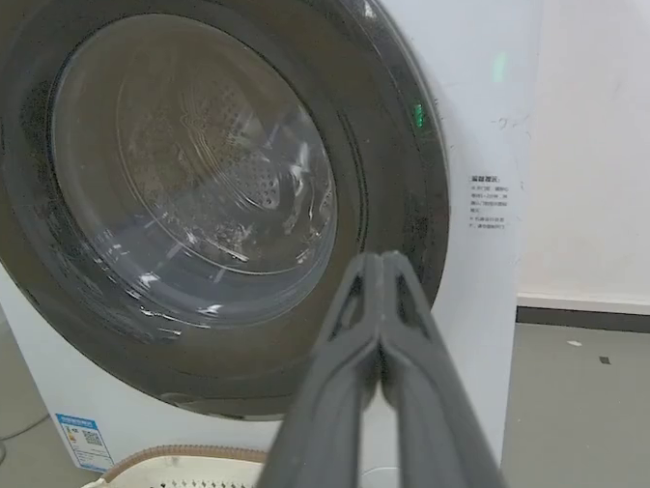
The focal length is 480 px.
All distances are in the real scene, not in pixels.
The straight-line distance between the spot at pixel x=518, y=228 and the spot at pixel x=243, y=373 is 30.6cm.
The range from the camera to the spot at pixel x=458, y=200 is 38.5cm.
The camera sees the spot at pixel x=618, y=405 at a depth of 75.2cm.
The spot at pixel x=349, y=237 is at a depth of 40.4cm.
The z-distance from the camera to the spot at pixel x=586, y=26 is 69.4cm.
